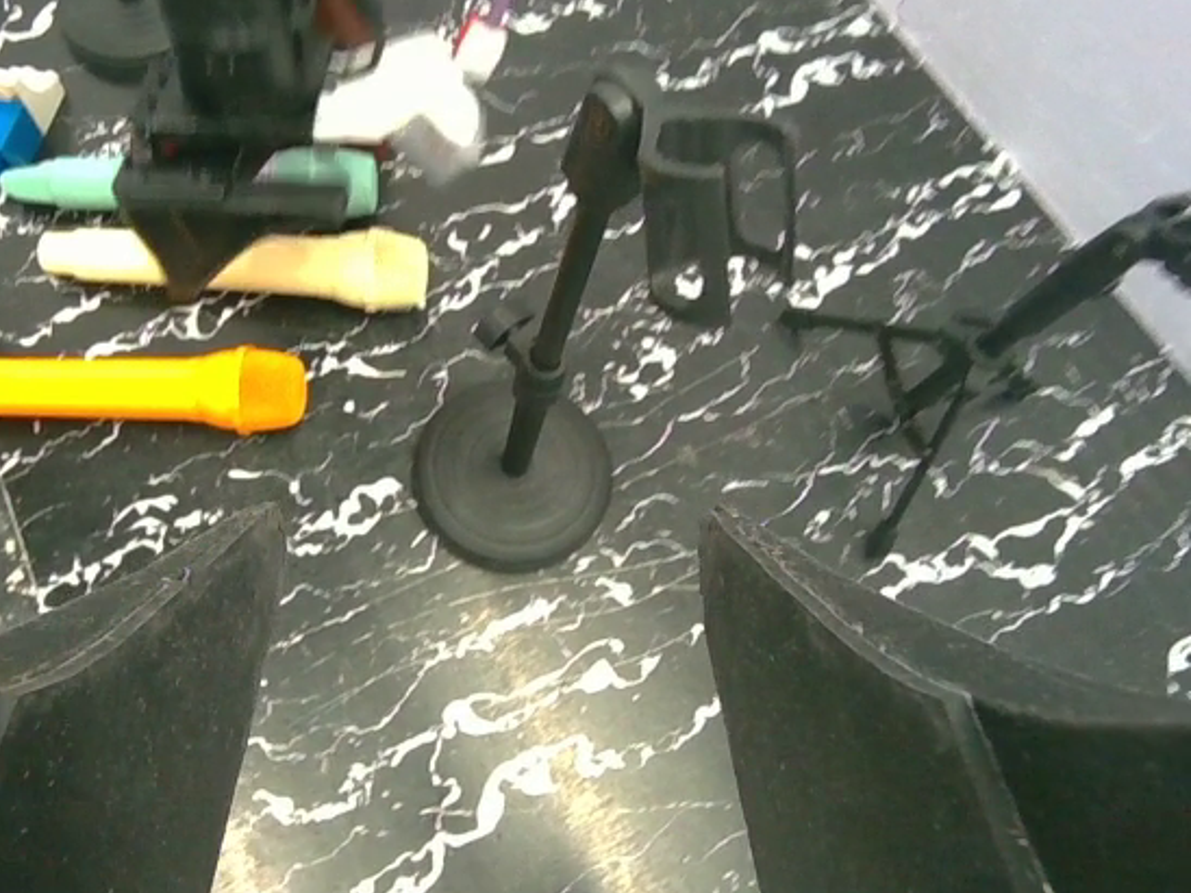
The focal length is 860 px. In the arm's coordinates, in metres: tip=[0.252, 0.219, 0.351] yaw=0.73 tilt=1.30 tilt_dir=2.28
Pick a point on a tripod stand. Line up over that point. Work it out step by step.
Tripod stand: at (976, 348)
Going straight down, the gripper lands at: (444, 715)
Gap right in the image ≈ 0.270 m
Gap up in the image ≈ 0.171 m
Image right, in the arm's axes = (cos(yaw), sin(yaw)) = (cos(0.73), sin(0.73)) = (0.745, 0.667)
Image up, in the arm's axes = (-sin(yaw), cos(yaw)) = (-0.667, 0.745)
Move = gap right × image right + gap up × image up = 0.270 × (0.745, 0.667) + 0.171 × (-0.667, 0.745) = (0.087, 0.307) m
New position = tip + move = (0.252, 0.219) + (0.087, 0.307) = (0.339, 0.526) m
Length of the move = √(0.087² + 0.307²) = 0.319 m
Lined up already (within 0.02 m)? 0.319 ≥ 0.02, so no
